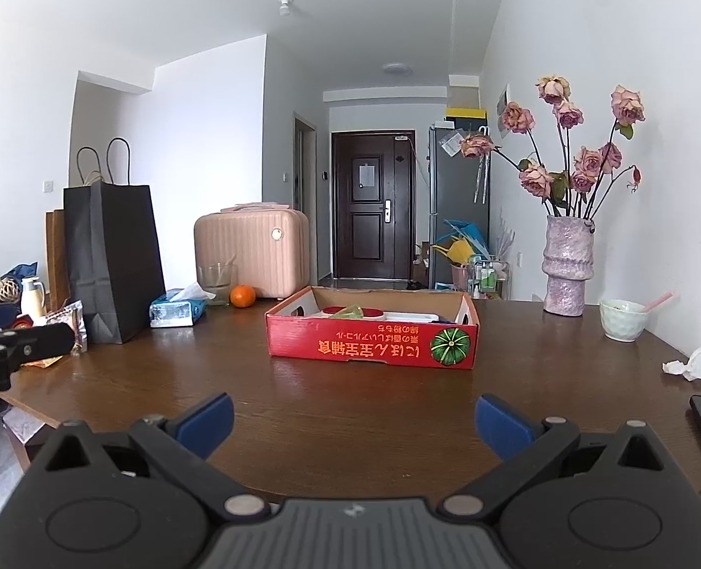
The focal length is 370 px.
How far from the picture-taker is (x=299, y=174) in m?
4.31

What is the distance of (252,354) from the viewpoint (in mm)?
601

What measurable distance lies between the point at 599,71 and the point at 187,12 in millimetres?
2954

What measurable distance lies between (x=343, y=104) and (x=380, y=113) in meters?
0.54

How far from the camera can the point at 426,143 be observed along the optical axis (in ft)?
15.95

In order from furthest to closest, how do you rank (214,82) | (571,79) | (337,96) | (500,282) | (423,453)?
(337,96) > (214,82) > (500,282) > (571,79) > (423,453)

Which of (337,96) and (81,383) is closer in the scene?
(81,383)

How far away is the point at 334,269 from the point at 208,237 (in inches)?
178.05

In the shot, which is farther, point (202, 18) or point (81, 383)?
point (202, 18)

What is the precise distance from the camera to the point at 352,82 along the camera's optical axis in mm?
4363

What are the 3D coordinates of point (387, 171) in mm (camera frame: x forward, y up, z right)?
(5044, 1594, 513)

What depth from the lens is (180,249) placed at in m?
3.39

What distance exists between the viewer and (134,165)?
332.8 centimetres

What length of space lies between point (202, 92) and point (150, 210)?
9.709ft

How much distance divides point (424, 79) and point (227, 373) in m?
4.62

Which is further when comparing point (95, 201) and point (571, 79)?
point (571, 79)

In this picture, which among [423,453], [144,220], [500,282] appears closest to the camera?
[423,453]

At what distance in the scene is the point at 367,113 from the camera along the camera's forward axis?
492.4 cm

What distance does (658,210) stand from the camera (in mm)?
628

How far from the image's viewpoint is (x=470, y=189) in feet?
10.67

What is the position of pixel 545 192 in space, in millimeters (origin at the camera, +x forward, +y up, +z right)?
(668, 192, 393)

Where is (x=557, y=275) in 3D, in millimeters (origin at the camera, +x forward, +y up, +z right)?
(801, 28, 498)

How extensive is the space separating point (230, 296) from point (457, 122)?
3097 mm
